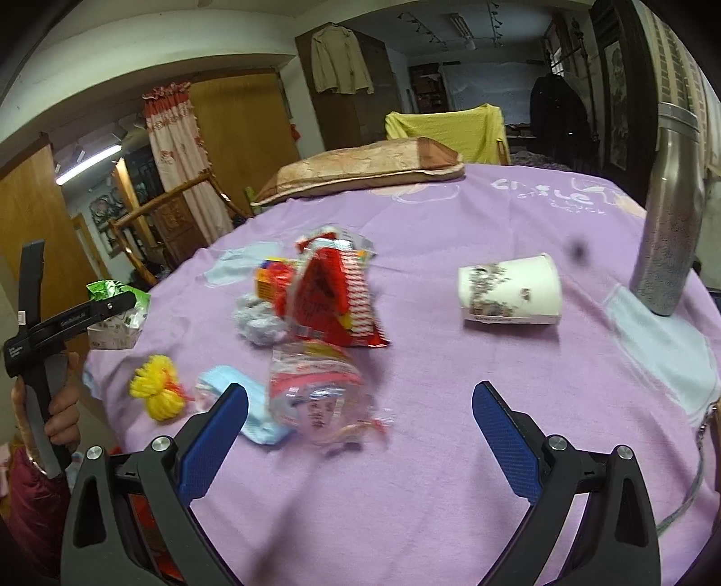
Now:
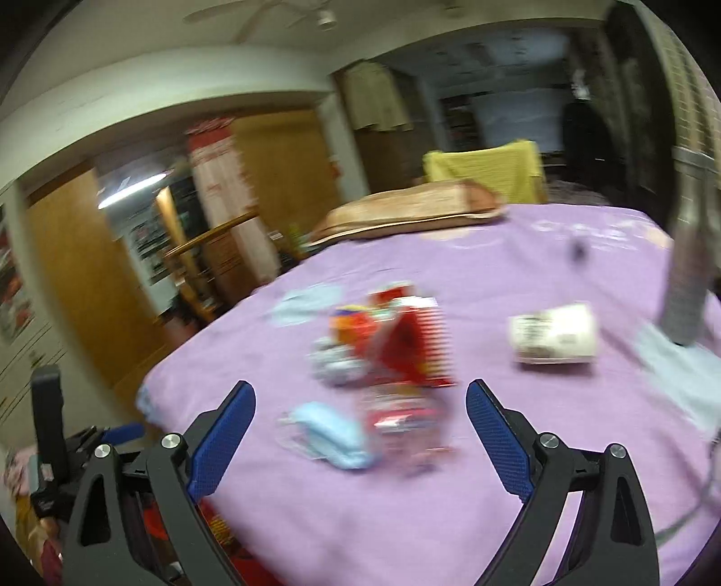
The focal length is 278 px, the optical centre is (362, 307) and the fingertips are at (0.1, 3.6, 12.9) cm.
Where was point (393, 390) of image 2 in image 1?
[311, 350]
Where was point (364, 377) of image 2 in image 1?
[283, 336]
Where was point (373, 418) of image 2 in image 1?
[283, 383]
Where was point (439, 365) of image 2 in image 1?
[364, 320]
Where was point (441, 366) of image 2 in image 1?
[367, 321]
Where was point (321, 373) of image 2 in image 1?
[242, 333]
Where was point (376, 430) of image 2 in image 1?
[286, 397]
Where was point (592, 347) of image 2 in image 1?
[555, 306]
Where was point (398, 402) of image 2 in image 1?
[316, 365]
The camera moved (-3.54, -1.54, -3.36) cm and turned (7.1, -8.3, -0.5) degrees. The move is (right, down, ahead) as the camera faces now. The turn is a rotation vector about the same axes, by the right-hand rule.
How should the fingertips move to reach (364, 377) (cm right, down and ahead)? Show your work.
Same point in image 1: (283, 336)
Lens distortion: small
Corrected for the turn = (283, 336) rotated by (-7.1, 8.3, 0.5) degrees = (324, 370)
Shift in x = 324 - 364 = -40 px
Pixels from centre = 324 - 362 = -38 px
Depth = (focal length × move right - pixels from centre × move ahead) / shift = (278 × (-3.54) - (-38) × (-3.36)) / (-40) = (-984.12 - 127.68) / (-40) = -1111.8 / (-40) = 27.8 cm
Right of the camera ≈ 0.2 cm
Down from the camera ≈ 7.2 cm
Offset = (right, down, depth) - fingertips = (0.2, 7.2, 27.8) - (0.1, 3.6, 12.9) = (0.1, 3.6, 14.9) cm
Between the fingers? no
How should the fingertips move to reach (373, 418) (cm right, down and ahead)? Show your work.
Same point in image 1: (283, 383)
Lens distortion: too large to triangulate
Estimated depth ≈ 18.5 cm
Right of the camera ≈ 0.8 cm
Down from the camera ≈ 7.9 cm
Offset = (right, down, depth) - fingertips = (0.8, 7.9, 18.5) - (0.1, 3.6, 12.9) = (0.7, 4.3, 5.6) cm
Between the fingers? no
